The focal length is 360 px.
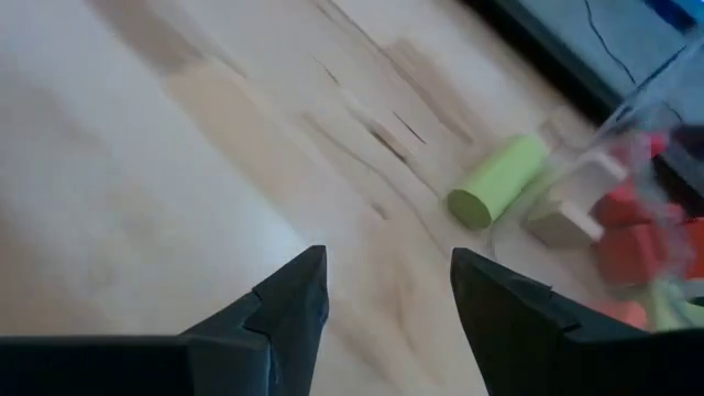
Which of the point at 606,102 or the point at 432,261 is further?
the point at 606,102

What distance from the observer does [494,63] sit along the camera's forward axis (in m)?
0.272

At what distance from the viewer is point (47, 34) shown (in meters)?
0.197

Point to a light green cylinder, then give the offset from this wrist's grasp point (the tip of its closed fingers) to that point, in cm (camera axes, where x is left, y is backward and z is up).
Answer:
(497, 182), offset (-6.9, -9.5, 2.9)

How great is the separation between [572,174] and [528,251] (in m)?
0.073

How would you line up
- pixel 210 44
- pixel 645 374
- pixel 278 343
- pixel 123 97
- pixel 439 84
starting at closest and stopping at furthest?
1. pixel 645 374
2. pixel 278 343
3. pixel 123 97
4. pixel 210 44
5. pixel 439 84

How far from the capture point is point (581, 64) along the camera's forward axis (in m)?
0.265

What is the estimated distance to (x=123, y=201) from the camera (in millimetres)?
178

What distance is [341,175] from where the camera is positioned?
0.211 m

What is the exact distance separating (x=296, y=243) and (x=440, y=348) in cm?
9.5

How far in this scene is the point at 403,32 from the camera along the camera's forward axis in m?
0.261

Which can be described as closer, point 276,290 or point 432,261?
point 276,290

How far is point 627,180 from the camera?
232 mm

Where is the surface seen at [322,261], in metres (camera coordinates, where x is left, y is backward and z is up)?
(0.010, -0.097, -0.016)

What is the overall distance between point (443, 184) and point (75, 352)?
0.682ft

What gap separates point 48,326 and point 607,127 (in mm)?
360

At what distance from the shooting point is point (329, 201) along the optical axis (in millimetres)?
203

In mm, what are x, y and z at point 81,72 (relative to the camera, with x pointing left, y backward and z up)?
(152, -195, 71)
